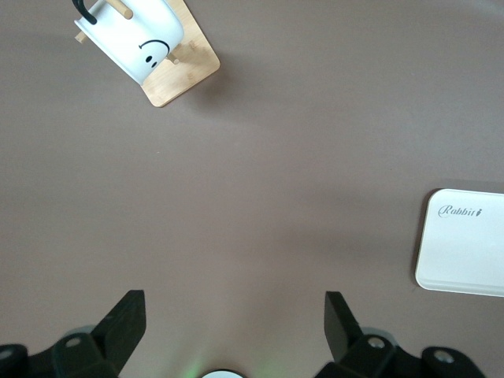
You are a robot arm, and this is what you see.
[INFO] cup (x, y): (135, 35)
